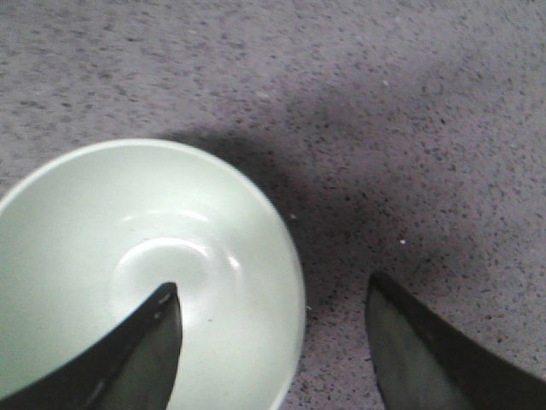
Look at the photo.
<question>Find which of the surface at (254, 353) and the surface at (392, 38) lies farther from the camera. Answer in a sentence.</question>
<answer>That's the surface at (392, 38).</answer>
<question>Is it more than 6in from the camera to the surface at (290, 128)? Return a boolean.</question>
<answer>True</answer>
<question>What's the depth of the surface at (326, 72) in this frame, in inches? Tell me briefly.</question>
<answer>About 9.3in.</answer>
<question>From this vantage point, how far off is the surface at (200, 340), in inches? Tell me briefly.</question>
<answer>Looks like 8.5in.</answer>
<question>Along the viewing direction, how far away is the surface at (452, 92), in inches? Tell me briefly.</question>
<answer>Roughly 9.3in.</answer>
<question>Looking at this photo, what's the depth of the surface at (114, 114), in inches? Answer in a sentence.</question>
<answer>I'd estimate 9.1in.</answer>
